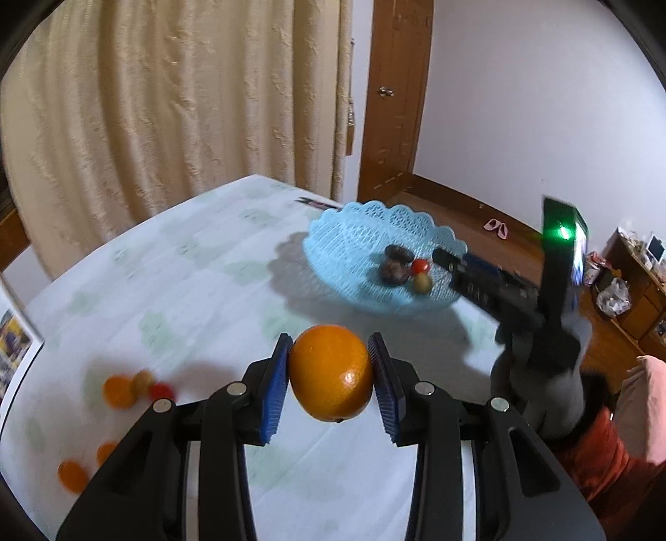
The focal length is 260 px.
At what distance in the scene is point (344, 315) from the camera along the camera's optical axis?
294 millimetres

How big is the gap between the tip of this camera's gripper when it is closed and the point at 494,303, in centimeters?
12.3

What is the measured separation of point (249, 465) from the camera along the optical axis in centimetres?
16.5

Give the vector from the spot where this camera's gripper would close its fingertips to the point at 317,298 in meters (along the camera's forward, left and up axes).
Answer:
(0.182, 0.015, 0.006)

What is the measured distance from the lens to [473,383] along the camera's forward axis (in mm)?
227

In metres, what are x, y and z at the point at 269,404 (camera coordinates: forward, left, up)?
(0.072, 0.019, -0.041)

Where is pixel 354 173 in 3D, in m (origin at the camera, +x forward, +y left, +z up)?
(1.531, -0.149, 0.638)

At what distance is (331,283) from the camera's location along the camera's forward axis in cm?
26.0

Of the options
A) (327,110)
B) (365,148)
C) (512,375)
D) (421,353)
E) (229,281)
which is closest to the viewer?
(512,375)

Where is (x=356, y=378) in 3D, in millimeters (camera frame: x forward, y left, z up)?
(90, -10, -39)

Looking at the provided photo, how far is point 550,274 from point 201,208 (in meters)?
0.553

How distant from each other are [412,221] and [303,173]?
2.386 feet

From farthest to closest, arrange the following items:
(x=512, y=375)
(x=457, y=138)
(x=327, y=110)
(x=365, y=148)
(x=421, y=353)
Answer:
(x=457, y=138), (x=365, y=148), (x=327, y=110), (x=421, y=353), (x=512, y=375)

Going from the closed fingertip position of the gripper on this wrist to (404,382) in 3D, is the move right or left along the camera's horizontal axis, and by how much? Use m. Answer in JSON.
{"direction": "right", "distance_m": 0.026}

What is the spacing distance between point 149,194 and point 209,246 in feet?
1.097

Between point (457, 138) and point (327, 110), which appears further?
point (457, 138)

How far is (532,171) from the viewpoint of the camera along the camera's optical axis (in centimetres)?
159.2

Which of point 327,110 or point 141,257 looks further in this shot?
point 327,110

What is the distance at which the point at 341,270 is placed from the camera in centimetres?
34.5

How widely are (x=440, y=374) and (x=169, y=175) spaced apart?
80.1cm

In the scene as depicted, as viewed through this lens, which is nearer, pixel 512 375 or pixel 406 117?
pixel 512 375

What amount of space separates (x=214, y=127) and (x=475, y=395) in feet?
2.970

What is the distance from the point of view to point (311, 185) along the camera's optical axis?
1018mm

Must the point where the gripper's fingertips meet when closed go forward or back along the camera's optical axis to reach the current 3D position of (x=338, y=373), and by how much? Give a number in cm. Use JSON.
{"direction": "back", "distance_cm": 4.1}

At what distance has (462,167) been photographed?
2030 mm

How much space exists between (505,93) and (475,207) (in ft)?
3.868

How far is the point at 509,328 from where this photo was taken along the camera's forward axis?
14.9 centimetres
